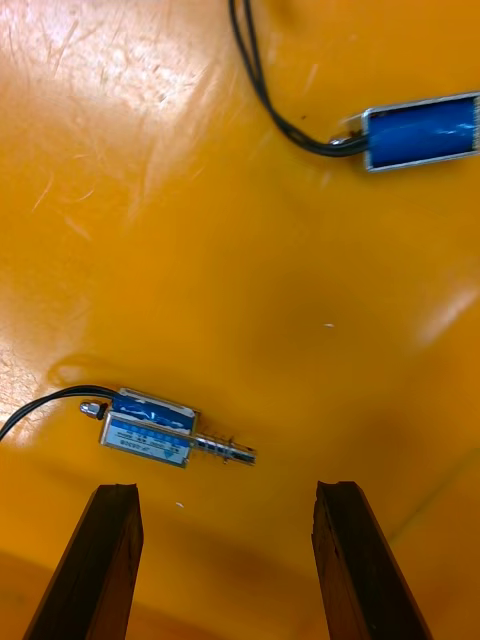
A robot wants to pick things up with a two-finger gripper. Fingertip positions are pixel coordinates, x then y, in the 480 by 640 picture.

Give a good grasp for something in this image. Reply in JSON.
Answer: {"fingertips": [[156, 463], [191, 378]]}

